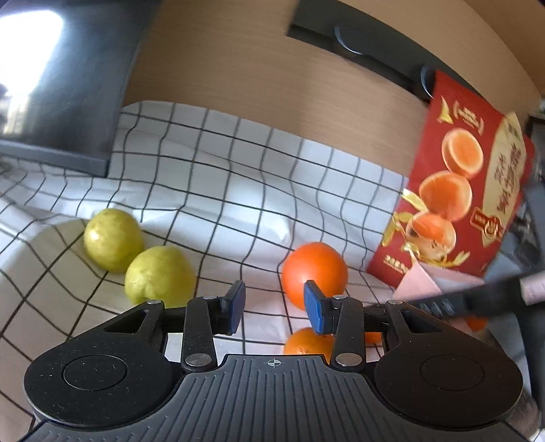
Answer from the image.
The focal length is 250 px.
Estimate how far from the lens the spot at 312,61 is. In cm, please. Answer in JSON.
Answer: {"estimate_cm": 30.2}
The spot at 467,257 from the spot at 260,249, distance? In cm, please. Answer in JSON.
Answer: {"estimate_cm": 33.1}
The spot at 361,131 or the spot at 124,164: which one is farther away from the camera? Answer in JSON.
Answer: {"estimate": "spot at 361,131"}
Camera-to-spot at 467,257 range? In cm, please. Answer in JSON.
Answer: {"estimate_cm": 32.1}
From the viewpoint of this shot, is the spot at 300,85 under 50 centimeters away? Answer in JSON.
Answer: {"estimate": true}
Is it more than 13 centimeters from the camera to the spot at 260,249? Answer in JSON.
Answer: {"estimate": true}
